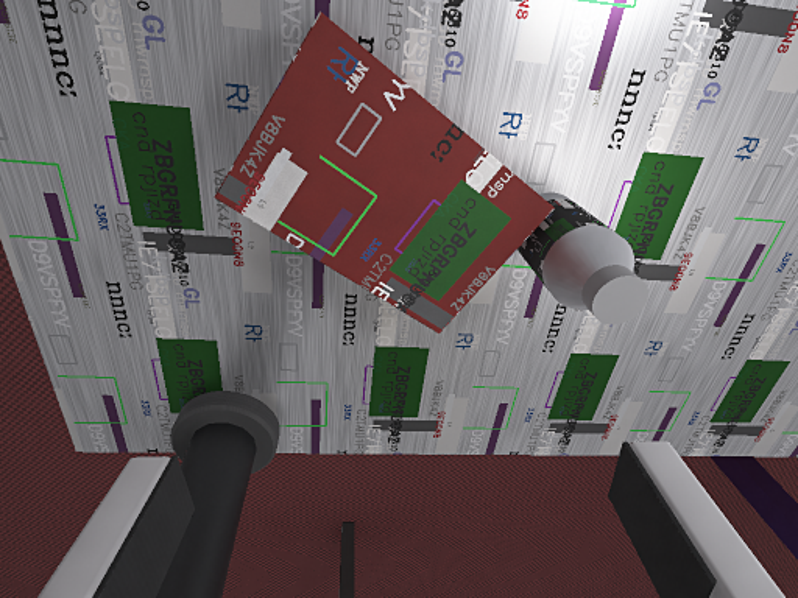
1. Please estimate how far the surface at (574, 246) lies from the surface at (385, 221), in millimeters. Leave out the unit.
108
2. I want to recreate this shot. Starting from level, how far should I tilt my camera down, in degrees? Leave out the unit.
60
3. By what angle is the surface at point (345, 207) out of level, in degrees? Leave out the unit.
0
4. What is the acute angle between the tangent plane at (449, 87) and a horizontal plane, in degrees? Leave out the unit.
0
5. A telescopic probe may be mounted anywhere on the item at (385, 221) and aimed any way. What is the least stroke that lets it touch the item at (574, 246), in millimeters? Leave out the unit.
10
